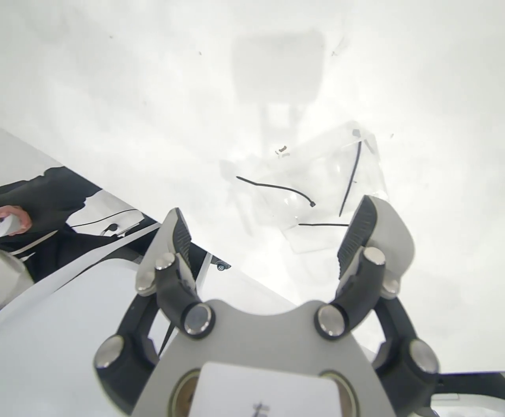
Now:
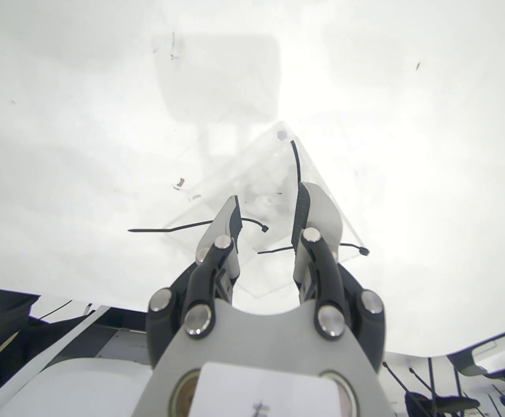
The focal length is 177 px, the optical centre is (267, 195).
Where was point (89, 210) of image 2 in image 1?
[203, 146]
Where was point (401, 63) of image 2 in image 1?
[502, 111]
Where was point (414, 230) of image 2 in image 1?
[446, 248]
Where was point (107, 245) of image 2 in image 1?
[199, 177]
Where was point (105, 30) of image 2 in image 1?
[295, 20]
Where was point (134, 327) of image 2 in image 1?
hidden
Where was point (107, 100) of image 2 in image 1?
[266, 70]
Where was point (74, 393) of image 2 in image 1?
[120, 283]
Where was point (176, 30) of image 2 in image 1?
[347, 36]
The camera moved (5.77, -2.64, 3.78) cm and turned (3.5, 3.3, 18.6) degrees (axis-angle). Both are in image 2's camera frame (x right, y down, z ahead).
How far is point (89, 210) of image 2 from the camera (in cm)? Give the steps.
Match in image 1: (203, 146)
Lens distortion: small
Without the rotation = (203, 146) rotated by (-3.5, -3.3, -18.6) degrees = (181, 181)
Parallax in x = 181 - 89 = 92 px
Pixels from centre = 181 - 267 = -86 px
Depth = (focal length · move right - pixels from centre · move ahead) / parallax = (177 · 5.77 - (-86) · 3.78) / 92 = (1021.29 - (-325.08)) / 92 = 1346.37 / 92 = 14.6 cm
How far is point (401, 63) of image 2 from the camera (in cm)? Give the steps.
Match in image 1: (502, 111)
Lens distortion: too large to triangulate
Depth by eye ≈ 9.9 cm
